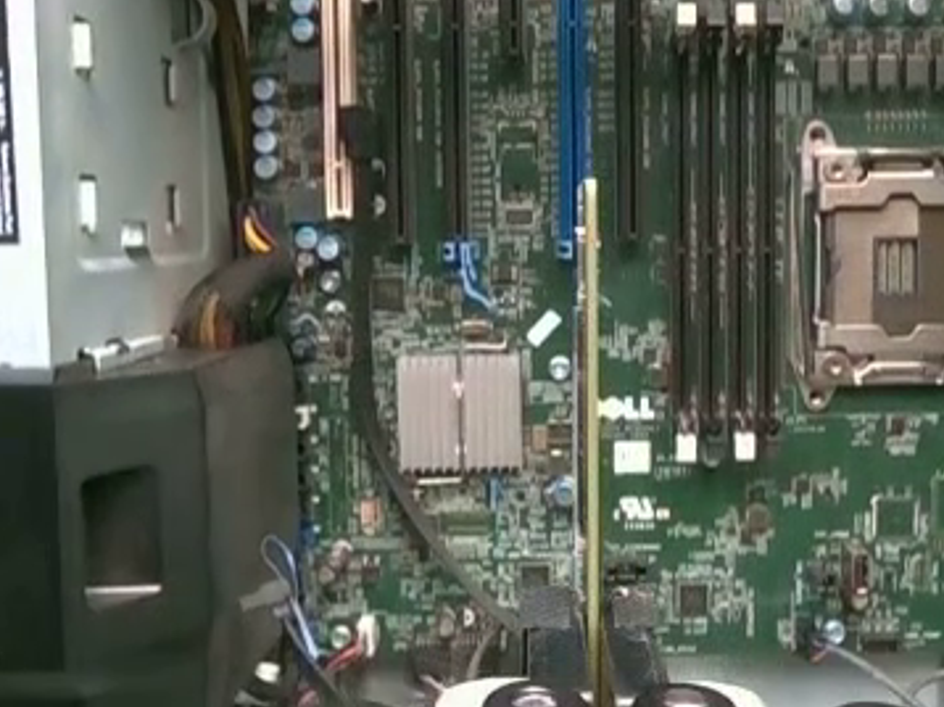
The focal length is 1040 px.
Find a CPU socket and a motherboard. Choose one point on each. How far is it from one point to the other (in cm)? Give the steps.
CPU socket: at (903, 275), depth ≈ 37.3 cm
Motherboard: at (842, 77), depth ≈ 37.1 cm
Offset across the image ≈ 7.4 cm
Depth offset = 37.3 − 37.1 = 0.2 cm
Distance = √(offset across the image² + depth offset²) = √(7.4² + 0.2²) = 7.4 cm
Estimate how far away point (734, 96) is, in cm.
37.0
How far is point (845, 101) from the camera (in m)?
0.372
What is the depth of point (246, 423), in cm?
30.1
